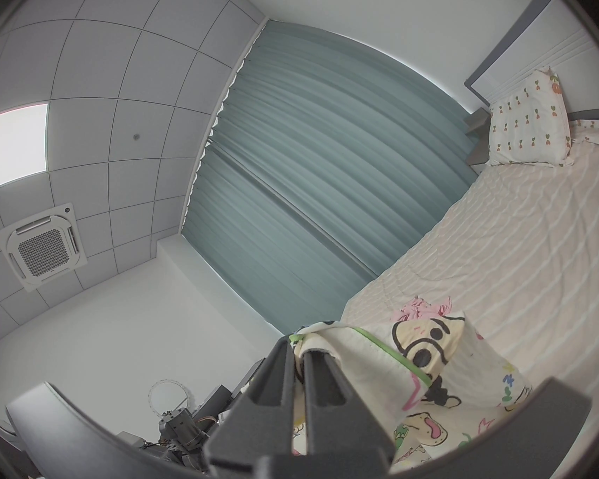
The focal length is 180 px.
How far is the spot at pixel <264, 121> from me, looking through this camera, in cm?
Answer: 166.9 cm.
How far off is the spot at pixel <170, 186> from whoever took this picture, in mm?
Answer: 2038 mm.
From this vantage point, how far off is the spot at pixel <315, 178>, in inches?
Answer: 65.8 in.
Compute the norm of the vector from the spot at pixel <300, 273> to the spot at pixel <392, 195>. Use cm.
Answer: 126.7 cm.
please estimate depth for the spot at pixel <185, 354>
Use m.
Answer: 1.852 m.
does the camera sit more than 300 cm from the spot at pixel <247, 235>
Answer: No.
